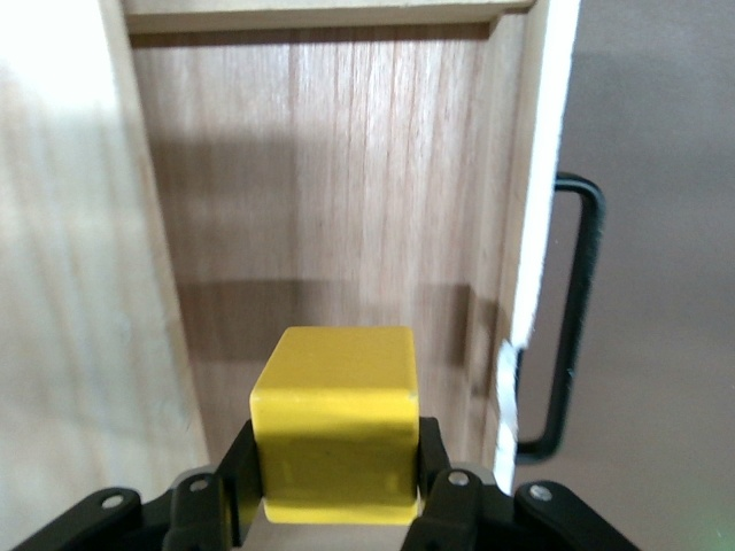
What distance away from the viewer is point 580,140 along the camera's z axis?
0.324m

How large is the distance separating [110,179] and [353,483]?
0.135 metres

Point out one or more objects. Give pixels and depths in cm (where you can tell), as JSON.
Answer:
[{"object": "black handle", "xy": [574, 310]}, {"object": "yellow block", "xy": [335, 423], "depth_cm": 12.9}]

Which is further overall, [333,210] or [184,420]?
[333,210]

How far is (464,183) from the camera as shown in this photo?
22.1 cm

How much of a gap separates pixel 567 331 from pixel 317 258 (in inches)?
5.36

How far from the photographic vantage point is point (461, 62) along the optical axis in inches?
7.85

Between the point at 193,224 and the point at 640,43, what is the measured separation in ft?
1.022

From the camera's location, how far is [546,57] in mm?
144

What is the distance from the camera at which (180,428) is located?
197 mm

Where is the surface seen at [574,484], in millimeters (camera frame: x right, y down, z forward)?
(204, 207, 439)

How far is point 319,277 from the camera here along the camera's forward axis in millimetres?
249

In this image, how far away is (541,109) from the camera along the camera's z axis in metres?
0.150

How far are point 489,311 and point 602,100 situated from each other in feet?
0.675

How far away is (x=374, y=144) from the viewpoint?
0.220 m

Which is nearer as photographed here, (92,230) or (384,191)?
(92,230)

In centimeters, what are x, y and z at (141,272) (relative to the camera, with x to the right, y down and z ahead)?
(-8.9, -0.2, 17.1)

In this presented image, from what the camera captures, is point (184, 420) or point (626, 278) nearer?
point (184, 420)
